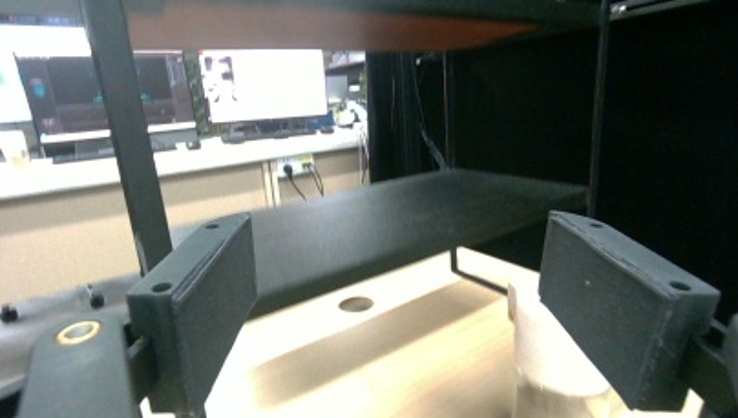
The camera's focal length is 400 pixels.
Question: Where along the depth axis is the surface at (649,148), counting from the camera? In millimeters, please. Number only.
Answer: 871

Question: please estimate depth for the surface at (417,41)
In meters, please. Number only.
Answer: 0.381

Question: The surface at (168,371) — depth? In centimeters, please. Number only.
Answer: 6.7

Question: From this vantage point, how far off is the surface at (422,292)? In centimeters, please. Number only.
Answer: 48.0

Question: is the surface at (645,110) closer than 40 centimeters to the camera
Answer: no

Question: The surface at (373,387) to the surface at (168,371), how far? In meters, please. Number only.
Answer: 0.290

